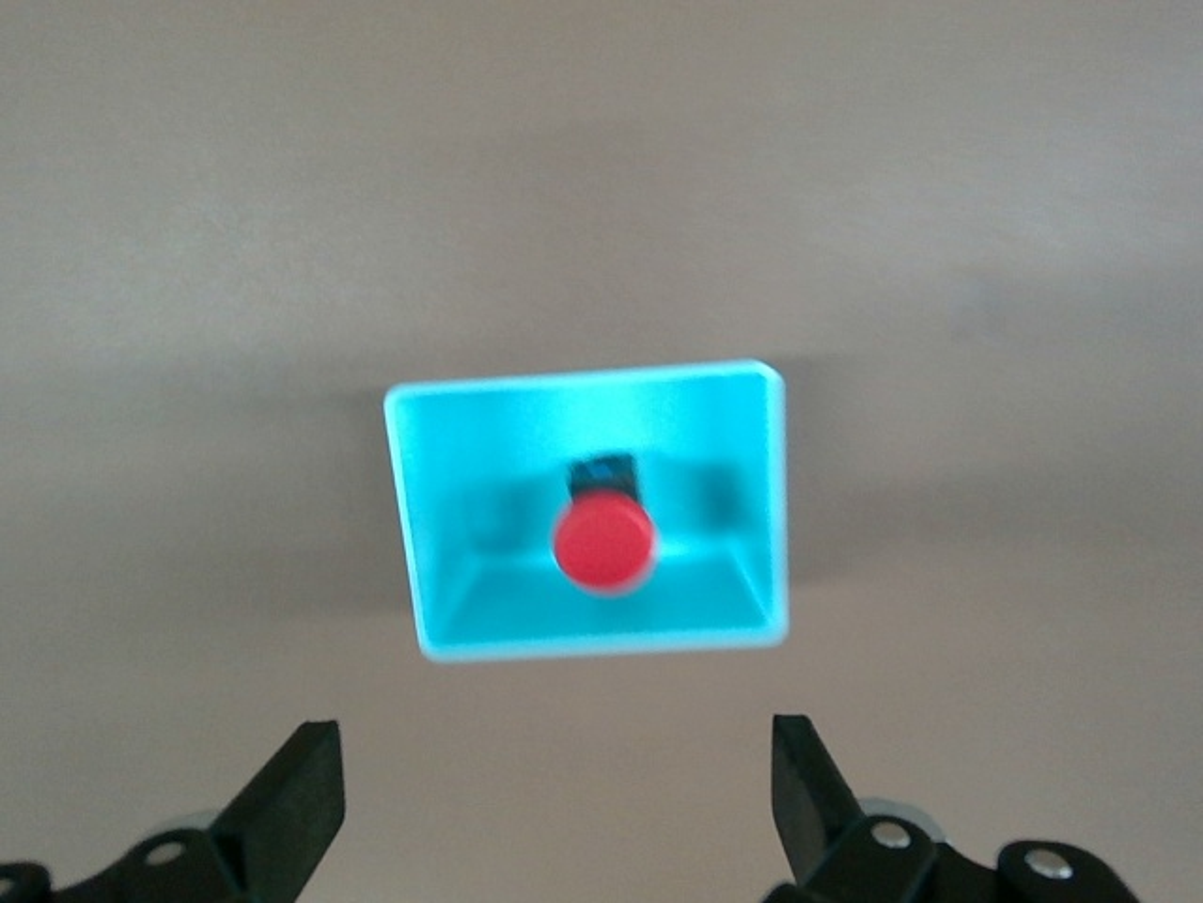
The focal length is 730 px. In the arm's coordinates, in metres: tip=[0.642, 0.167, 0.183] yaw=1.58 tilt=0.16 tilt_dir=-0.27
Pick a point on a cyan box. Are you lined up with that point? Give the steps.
Cyan box: at (429, 546)
Where the gripper would land: (591, 559)
Offset right in the picture ≈ -0.067 m
Offset up in the picture ≈ -0.003 m
Picture right, in the arm's axes = (cos(yaw), sin(yaw)) = (cos(1.58), sin(1.58)) = (-0.009, 1.000)
Picture up, in the arm's axes = (-sin(yaw), cos(yaw)) = (-1.000, -0.009)
Move = offset right × picture right + offset up × picture up = -0.067 × (-0.009, 1.000) + (-0.003) × (-1.000, -0.009) = (0.004, -0.067) m
Target = tip + move = (0.642, 0.167) + (0.004, -0.067) = (0.646, 0.100) m
Length of the move = √(0.004² + (-0.067)²) = 0.067 m
Lined up (within 0.02 m)? 0.067 ≥ 0.02, so no
